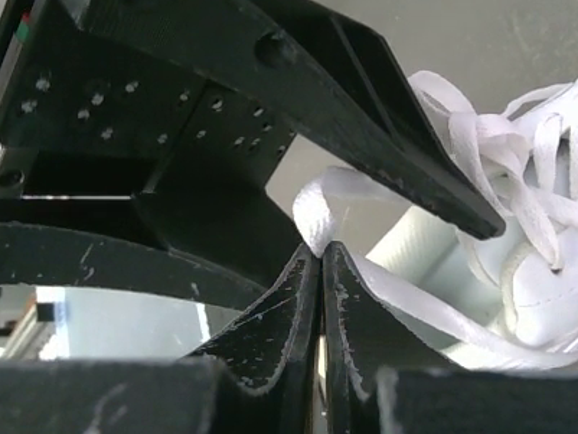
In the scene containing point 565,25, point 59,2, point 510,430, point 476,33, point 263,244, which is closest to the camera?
point 510,430

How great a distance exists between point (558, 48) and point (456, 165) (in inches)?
6.25

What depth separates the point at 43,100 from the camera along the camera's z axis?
134 millimetres

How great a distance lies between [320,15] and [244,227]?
0.07 metres

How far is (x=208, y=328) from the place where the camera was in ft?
1.69

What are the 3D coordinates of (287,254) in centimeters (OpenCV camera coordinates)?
(0.0, 1.2, 18.3)

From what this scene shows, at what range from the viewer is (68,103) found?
138 millimetres

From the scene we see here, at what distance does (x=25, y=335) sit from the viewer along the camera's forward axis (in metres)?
0.87

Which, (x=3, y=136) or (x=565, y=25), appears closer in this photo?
(x=3, y=136)

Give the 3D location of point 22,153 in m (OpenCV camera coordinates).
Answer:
(-0.068, -0.016, 0.148)

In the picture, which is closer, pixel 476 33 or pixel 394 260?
pixel 394 260

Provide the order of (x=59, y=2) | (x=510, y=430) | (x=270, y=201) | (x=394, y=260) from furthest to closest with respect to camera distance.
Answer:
1. (x=394, y=260)
2. (x=270, y=201)
3. (x=59, y=2)
4. (x=510, y=430)

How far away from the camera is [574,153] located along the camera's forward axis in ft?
0.55

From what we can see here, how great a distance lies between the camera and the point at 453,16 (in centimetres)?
32.8

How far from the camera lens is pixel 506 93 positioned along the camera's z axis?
0.30 metres

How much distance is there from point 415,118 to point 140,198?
0.09 metres

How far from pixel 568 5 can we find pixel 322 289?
0.24 m

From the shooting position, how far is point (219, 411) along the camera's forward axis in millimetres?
33

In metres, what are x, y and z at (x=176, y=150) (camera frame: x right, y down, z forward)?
(-0.033, -0.020, 0.170)

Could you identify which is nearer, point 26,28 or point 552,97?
point 26,28

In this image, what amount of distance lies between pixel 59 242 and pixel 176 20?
2.58 inches

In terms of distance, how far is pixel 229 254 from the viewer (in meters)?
0.17

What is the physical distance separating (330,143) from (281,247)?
2.18 inches
